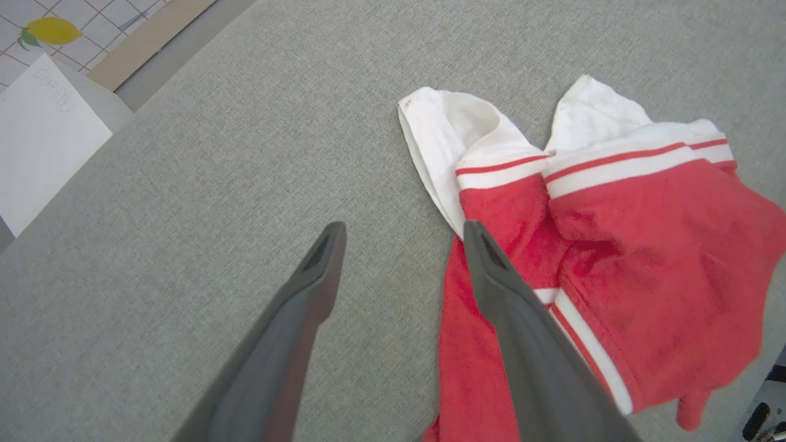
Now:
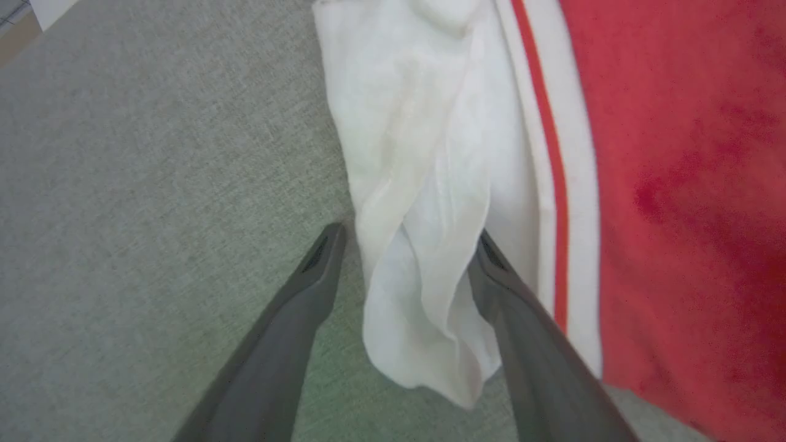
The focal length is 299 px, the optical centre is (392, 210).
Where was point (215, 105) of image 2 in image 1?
[131, 301]
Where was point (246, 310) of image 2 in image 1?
[167, 402]
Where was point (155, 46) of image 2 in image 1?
[94, 276]
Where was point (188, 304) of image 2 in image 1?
[137, 409]
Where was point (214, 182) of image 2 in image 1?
[138, 340]
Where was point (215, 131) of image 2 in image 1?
[134, 314]
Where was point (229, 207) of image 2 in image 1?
[148, 351]
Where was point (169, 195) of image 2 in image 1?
[116, 354]
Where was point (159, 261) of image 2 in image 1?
[118, 391]
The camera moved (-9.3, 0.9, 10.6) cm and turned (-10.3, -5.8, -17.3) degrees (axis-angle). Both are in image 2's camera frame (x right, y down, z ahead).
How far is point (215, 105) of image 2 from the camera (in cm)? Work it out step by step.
In image 1: (131, 301)
Lens distortion: too large to triangulate
Estimated depth ≈ 9.6 cm
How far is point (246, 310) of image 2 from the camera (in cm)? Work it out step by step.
In image 1: (167, 402)
Lens distortion: too large to triangulate
Estimated depth ≈ 9.2 cm
